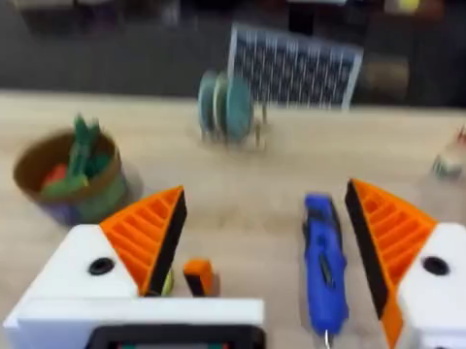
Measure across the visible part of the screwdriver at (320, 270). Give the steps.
Real size ~ 4.9 cm
Opposite edges: (306, 272), (344, 269)
Apparent size = sqrt((344 - 306)**2 + (272 - 269)**2) = 38 px
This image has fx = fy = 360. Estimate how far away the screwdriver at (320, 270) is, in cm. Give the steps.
Depth = focal length * real size / apparent size = 360 * 4.9 / 38 = 46.4 cm
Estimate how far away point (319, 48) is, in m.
1.57
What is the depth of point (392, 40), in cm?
248.9
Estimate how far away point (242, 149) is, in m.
0.65
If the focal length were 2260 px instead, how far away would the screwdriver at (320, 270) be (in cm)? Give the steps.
Depth = focal length * real size / apparent size = 2260 * 4.9 / 38 = 291.4 cm
